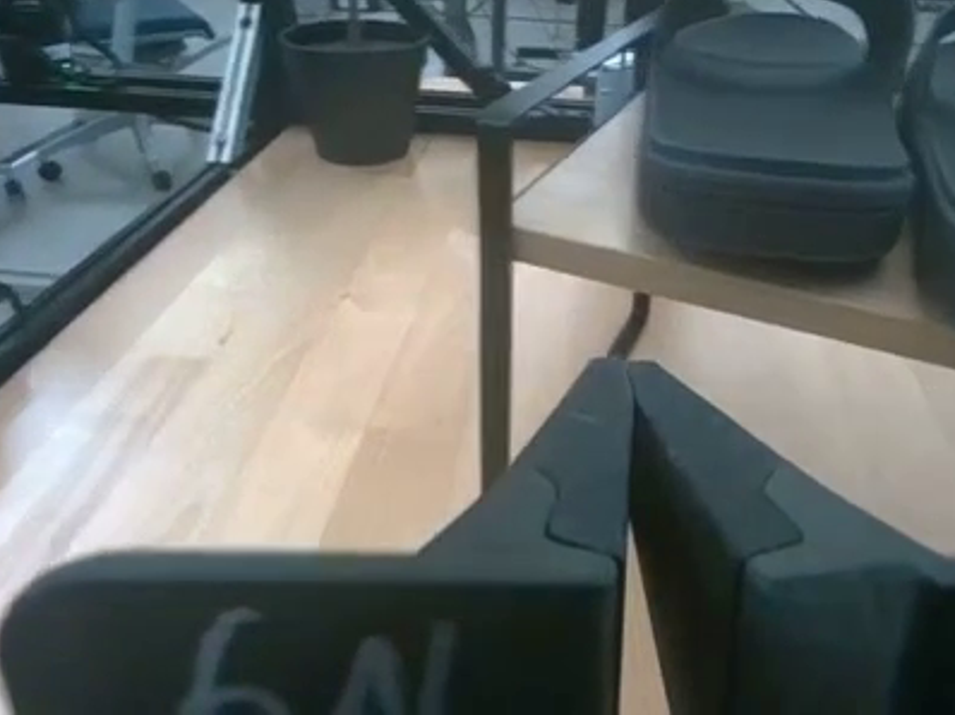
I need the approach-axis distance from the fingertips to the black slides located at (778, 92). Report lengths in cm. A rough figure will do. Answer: 17
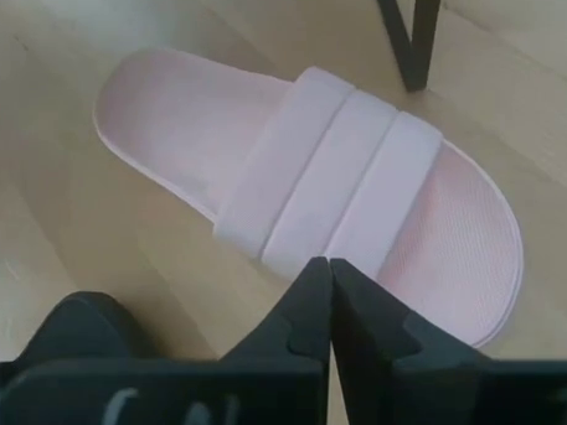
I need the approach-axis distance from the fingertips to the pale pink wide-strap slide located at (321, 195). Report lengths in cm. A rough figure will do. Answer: 7
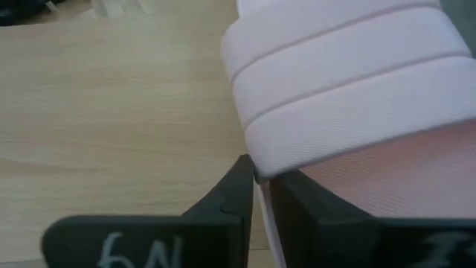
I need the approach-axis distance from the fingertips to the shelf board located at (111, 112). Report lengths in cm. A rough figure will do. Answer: 8
